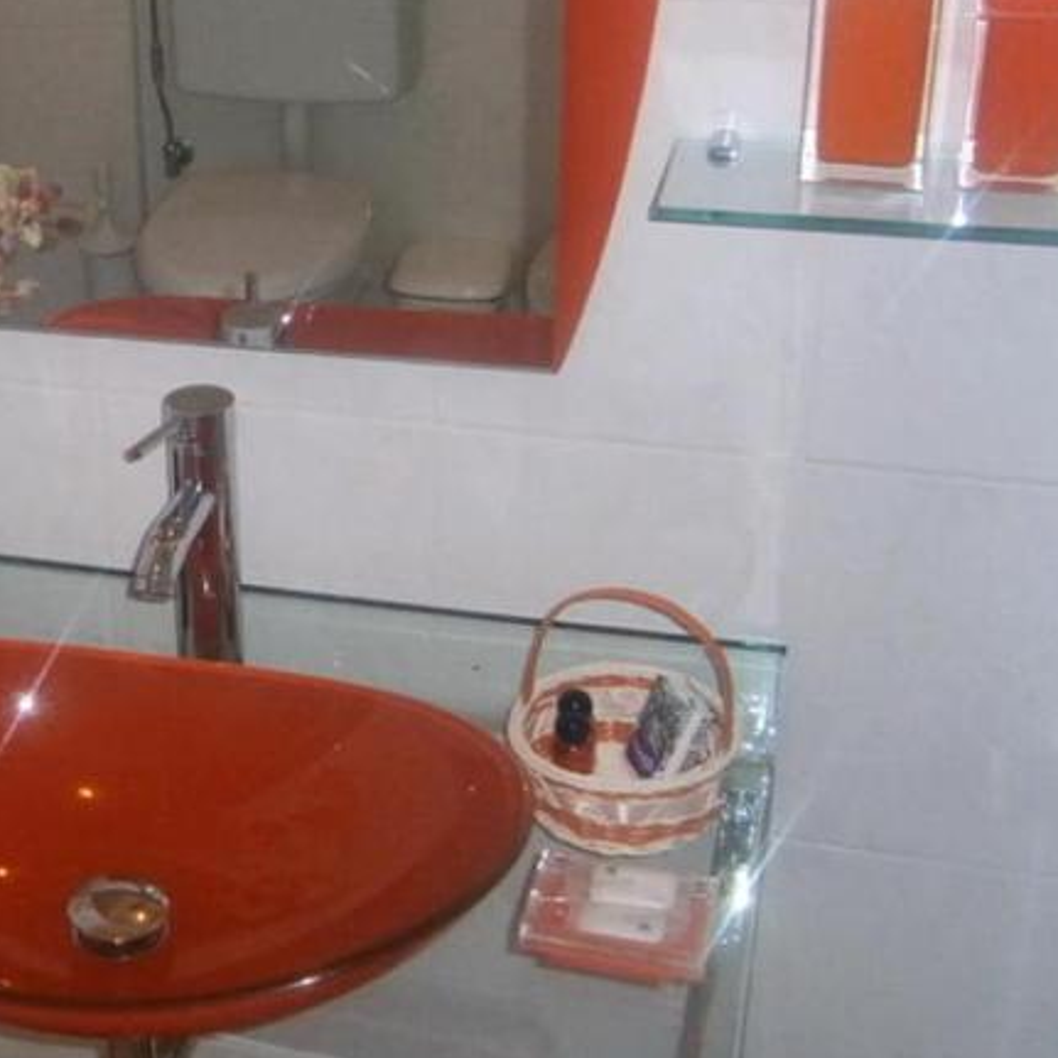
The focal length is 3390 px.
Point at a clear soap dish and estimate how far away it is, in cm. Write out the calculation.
Pixel: (617, 919)
Opposite edges: (521, 904), (710, 934)
Size in the image = sqrt((710 - 521)^2 + (934 - 904)^2) = 191 px
Real size: about 9.8 cm
Distance = focal length * real size / size in the image = 3390 * 9.8 / 191 = 173.9 cm
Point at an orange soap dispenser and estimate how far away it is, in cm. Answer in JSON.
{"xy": [877, 20], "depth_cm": 165.0}
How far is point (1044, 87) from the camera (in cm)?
163.8
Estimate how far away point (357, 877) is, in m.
1.727
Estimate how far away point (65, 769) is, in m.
1.832
